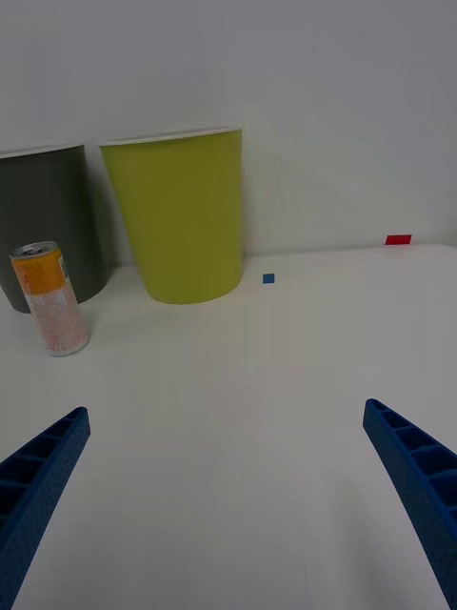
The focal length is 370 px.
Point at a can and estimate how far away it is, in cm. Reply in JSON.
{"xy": [50, 296], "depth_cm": 42.4}
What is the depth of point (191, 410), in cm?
35.9
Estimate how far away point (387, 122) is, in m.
0.58
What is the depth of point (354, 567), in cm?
22.5
